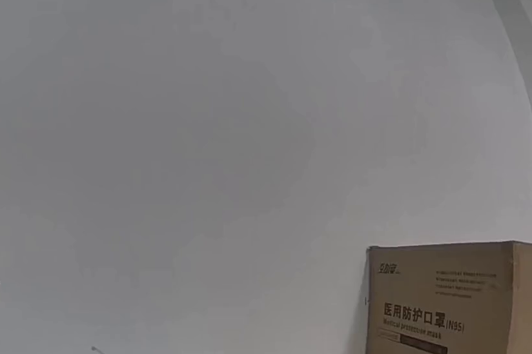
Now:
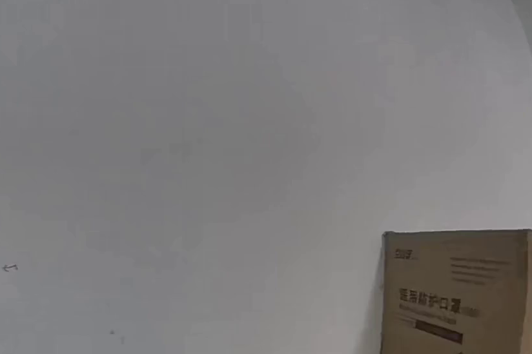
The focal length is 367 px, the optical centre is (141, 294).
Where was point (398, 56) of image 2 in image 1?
[383, 70]
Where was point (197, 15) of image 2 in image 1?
[182, 30]
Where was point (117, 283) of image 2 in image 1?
[98, 299]
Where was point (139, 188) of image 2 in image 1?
[121, 204]
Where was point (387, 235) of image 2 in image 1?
[372, 250]
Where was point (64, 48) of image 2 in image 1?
[50, 62]
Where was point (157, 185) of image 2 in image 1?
[139, 201]
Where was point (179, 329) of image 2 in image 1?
[160, 345]
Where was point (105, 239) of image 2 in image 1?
[87, 255]
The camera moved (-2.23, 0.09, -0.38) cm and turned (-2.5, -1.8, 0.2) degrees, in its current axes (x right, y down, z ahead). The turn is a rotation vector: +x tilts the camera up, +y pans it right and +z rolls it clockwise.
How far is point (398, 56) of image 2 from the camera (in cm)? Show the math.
In image 1: (383, 70)
Lens distortion: too large to triangulate
Depth ≈ 95.9 cm
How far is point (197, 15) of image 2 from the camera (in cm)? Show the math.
In image 1: (182, 30)
Lens distortion: too large to triangulate
Depth ≈ 98.5 cm
